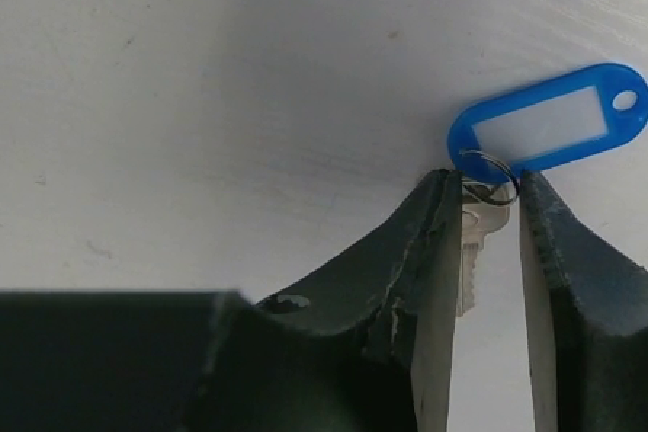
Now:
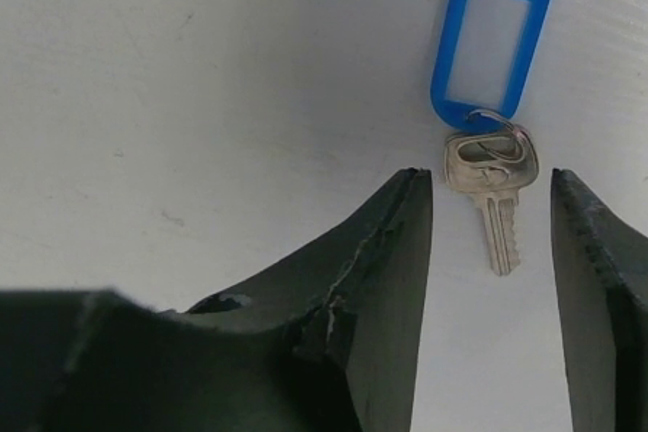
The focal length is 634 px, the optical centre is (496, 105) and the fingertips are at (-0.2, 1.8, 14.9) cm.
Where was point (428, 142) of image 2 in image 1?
[386, 182]
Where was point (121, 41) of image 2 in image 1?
[49, 63]
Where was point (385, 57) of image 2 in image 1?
[346, 94]
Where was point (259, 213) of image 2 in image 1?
[202, 247]
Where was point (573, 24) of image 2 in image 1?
[537, 69]
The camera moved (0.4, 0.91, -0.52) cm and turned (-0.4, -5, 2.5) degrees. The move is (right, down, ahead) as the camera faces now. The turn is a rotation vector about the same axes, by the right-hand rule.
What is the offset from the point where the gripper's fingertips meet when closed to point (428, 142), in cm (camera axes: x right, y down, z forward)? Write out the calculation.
Same point in image 1: (386, 182)
Lens distortion: small
With the camera's turn undone = (386, 182) rotated by (0.4, 5, -2.5) degrees = (446, 180)
Disparity in y = 180 - 142 = 38 px
Pixels from centre = 180 - 105 = 75 px
Depth = (focal length · move down - pixels from centre · move ahead) / disparity = (634 · 0.91 - 75 · (-0.52)) / 38 = (576.94 - (-39)) / 38 = 615.94 / 38 = 16.2 cm
Right of the camera = (x - centre x) · depth / focal length = (428 - 496) · 16.2 / 634 = -1.7 cm
Down from the camera = (y - centre y) · depth / focal length = (142 - 105) · 16.2 / 634 = 0.9 cm
Offset = (right, down, depth) - fingertips = (-1.7, 0.9, 16.2) - (-0.2, 1.8, 14.9) = (-1.5, -0.9, 1.3) cm
Is that point where the fingertips would close? maybe
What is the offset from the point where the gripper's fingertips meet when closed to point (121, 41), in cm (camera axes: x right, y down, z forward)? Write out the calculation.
Same point in image 1: (49, 63)
Lens distortion: small
With the camera's turn undone = (49, 63) rotated by (0.4, 5, -2.5) degrees = (126, 78)
Disparity in y = 78 - 41 = 37 px
Pixels from centre = 78 - 105 = -27 px
Depth = (focal length · move down - pixels from centre · move ahead) / disparity = (634 · 0.91 - (-27) · (-0.52)) / 37 = (576.94 - 14.04) / 37 = 562.9 / 37 = 15.2 cm
Right of the camera = (x - centre x) · depth / focal length = (121 - 496) · 15.2 / 634 = -9.0 cm
Down from the camera = (y - centre y) · depth / focal length = (41 - 105) · 15.2 / 634 = -1.5 cm
Offset = (right, down, depth) - fingertips = (-9.0, -1.5, 15.2) - (-0.2, 1.8, 14.9) = (-8.8, -3.3, 0.3) cm
Is that point where the fingertips would close? no
